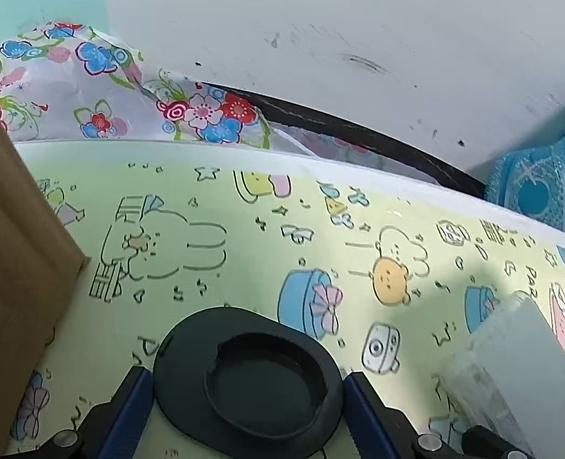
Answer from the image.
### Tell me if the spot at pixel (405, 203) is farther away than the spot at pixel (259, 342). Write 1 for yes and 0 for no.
1

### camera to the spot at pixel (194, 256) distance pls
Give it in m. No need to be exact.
Seen from the camera, the spot at pixel (194, 256) lies at a depth of 0.15 m.

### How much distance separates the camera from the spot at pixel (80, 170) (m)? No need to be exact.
Seen from the camera, the spot at pixel (80, 170) lies at a depth of 0.17 m.

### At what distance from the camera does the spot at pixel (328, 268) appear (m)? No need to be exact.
From where the picture was taken, the spot at pixel (328, 268) is about 0.16 m away.

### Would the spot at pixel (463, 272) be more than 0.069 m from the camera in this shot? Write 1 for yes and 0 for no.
1

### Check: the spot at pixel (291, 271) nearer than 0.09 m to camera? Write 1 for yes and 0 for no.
0

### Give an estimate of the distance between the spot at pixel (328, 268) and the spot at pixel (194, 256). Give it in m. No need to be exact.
The distance separating the spot at pixel (328, 268) and the spot at pixel (194, 256) is roughly 0.06 m.

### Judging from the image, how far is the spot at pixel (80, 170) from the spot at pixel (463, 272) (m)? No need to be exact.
The distance from the spot at pixel (80, 170) to the spot at pixel (463, 272) is 0.24 m.

